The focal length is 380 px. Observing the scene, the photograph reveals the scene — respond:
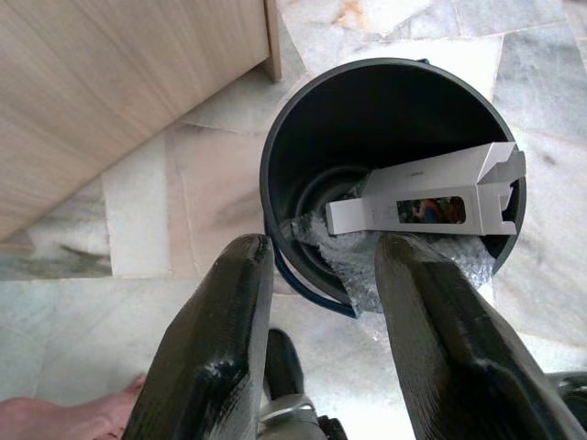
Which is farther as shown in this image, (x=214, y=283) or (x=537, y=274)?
(x=537, y=274)

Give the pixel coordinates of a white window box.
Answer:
(424, 201)

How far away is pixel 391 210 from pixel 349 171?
152mm

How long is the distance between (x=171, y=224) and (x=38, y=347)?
0.310 meters

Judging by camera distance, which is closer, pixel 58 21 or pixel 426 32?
pixel 58 21

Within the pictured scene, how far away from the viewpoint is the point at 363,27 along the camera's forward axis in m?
0.745

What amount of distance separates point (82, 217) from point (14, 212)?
5.35 inches

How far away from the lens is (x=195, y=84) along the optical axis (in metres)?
0.578

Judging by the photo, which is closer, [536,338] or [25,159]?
[25,159]

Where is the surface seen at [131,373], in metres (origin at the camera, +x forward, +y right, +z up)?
(0.629, -0.284, -0.263)

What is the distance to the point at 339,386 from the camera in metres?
0.625

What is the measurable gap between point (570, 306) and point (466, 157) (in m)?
0.415

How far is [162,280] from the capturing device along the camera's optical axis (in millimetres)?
651

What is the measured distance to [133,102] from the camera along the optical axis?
0.510 m

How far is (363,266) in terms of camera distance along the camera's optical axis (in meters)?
0.444

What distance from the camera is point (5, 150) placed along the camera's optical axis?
16.87 inches

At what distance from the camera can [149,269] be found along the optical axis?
2.143ft

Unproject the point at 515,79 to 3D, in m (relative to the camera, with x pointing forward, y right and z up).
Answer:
(0.725, 0.423, 0.273)
